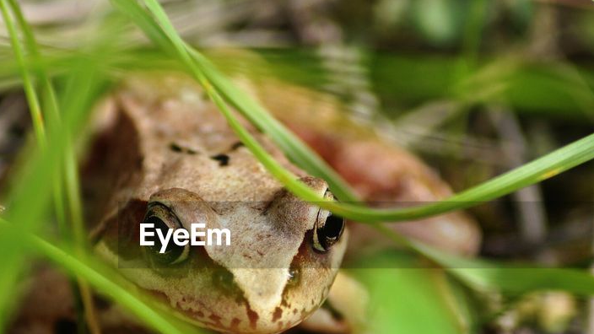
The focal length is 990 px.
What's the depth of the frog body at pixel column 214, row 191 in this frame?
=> 8.0 centimeters
